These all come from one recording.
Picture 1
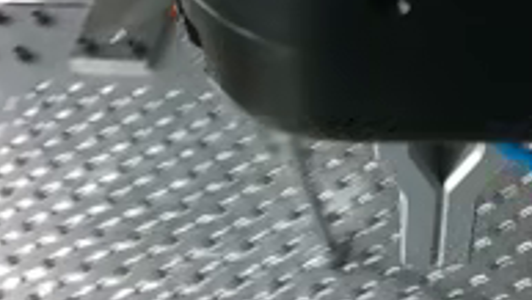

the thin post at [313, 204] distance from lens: 36.1 cm.
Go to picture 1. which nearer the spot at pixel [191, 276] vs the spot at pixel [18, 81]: The spot at pixel [191, 276].
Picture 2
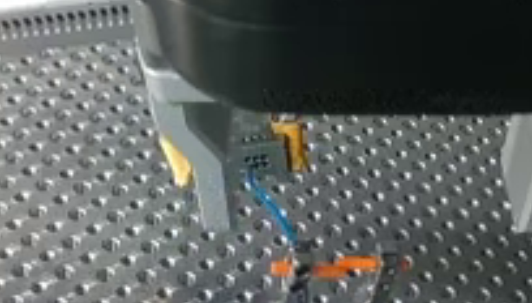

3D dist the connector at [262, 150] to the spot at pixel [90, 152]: 13.7 cm.
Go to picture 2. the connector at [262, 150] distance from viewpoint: 37.5 cm.
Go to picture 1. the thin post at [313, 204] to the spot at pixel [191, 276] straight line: 8.3 cm.
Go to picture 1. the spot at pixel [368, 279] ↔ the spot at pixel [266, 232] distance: 6.0 cm.
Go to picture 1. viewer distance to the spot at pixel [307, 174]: 34.8 cm.
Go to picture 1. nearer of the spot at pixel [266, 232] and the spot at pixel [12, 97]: The spot at pixel [266, 232].
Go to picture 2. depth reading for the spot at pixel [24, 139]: 47.1 cm.
